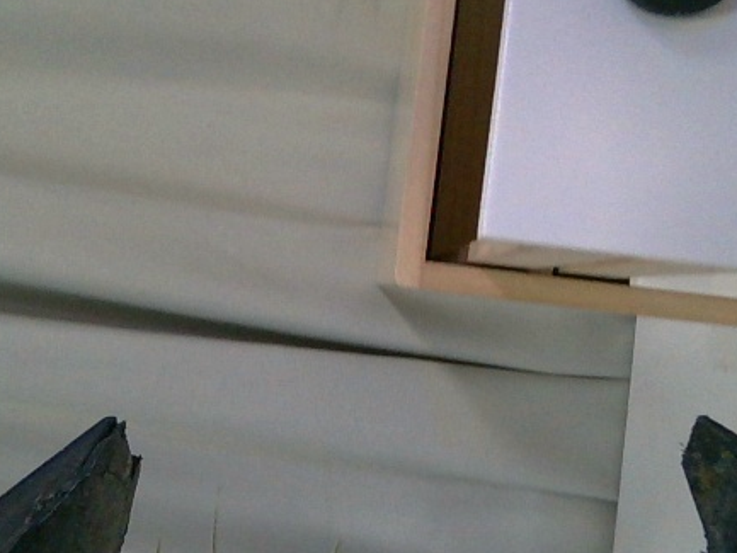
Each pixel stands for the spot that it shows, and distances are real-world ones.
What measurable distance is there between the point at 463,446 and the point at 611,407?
0.125 meters

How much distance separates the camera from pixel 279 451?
49.8cm

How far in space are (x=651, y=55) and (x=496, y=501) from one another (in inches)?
16.36

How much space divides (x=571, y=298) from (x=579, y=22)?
0.389 ft

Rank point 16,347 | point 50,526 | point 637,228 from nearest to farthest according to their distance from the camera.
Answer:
point 50,526 < point 637,228 < point 16,347

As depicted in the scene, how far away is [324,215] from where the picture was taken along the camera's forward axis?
0.535 metres

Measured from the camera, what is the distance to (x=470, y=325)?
51.9 centimetres

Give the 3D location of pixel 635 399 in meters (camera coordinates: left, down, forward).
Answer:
(-0.207, 0.096, 0.534)

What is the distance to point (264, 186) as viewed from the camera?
1.750 feet

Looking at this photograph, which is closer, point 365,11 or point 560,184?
point 560,184

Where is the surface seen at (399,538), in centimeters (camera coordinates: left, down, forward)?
(-2.3, 19.9, 50.9)

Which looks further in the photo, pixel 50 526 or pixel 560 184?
pixel 560 184

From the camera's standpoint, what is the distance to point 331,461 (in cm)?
50.2

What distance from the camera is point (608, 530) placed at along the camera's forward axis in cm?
53.4

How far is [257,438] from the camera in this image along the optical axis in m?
0.495

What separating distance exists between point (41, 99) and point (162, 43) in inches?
4.13

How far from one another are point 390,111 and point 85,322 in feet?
0.939

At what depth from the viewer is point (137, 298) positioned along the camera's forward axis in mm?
504

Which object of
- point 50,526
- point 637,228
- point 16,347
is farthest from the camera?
point 16,347

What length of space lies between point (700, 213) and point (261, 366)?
0.364 meters

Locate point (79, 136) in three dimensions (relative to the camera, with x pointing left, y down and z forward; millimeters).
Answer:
(227, -110, 526)

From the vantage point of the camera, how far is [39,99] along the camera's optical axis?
0.526m
